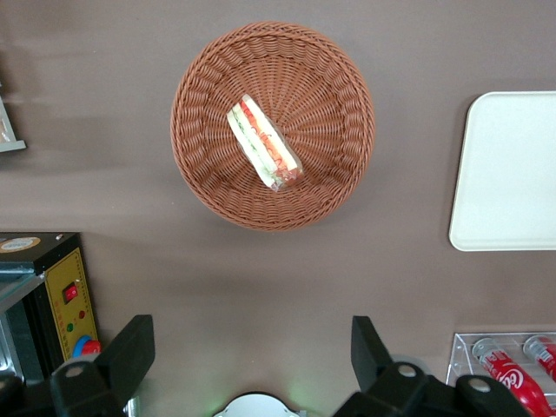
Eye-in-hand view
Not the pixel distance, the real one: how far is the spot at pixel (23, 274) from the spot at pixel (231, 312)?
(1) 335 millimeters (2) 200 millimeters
(1)
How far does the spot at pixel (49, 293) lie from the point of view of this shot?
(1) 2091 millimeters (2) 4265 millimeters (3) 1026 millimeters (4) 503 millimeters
(4)
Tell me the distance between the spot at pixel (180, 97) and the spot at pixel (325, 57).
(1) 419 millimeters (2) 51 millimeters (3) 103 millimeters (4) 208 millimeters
(4)
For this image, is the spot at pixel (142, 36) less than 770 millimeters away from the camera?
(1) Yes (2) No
(1)
